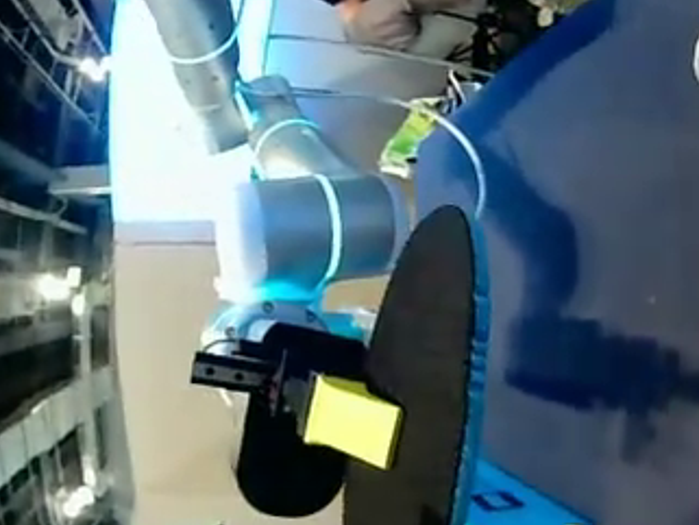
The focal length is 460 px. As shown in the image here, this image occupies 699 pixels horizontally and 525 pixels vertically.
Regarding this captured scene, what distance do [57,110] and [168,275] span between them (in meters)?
4.044

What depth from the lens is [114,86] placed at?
1.646 m

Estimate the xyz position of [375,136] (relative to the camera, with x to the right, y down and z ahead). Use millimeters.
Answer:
(121, -647, 2286)

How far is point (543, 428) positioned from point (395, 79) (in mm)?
2036

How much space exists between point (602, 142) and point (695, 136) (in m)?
0.139

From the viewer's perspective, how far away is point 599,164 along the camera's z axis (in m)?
0.463

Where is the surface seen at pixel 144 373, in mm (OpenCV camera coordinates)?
(-1134, 555, 2298)

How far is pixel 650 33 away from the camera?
0.374m

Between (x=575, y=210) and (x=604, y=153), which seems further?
(x=575, y=210)

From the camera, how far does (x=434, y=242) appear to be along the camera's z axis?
0.153m

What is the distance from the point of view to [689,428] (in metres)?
0.295

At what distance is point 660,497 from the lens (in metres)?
0.305

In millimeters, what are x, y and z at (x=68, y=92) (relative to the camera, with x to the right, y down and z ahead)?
(-3476, -2291, 4702)

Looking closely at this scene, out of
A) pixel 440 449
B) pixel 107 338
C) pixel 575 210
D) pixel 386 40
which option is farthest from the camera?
pixel 107 338

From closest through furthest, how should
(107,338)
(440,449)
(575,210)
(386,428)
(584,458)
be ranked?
(440,449), (386,428), (584,458), (575,210), (107,338)

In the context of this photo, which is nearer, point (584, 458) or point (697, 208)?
point (697, 208)

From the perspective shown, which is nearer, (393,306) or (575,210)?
(393,306)

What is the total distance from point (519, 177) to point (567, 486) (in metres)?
0.431

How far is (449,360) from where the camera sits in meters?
0.119

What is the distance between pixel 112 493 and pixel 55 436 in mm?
1416

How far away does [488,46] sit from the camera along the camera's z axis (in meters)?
1.932

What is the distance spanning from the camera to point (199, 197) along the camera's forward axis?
6.527ft

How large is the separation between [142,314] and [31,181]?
3.573m
